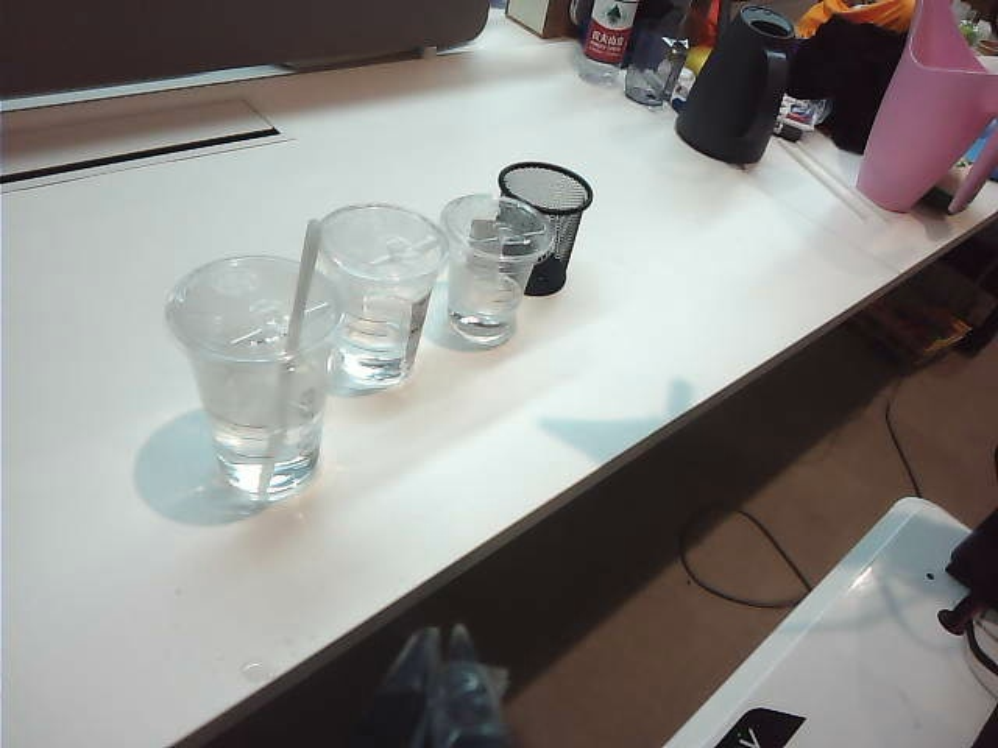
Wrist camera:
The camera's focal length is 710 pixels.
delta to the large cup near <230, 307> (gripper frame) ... left by 155 millimeters, down by 83 millimeters, forward by 307 millimeters
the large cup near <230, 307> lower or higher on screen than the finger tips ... higher
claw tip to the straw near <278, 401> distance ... 363 millimeters
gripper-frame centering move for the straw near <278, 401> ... left by 136 millimeters, down by 143 millimeters
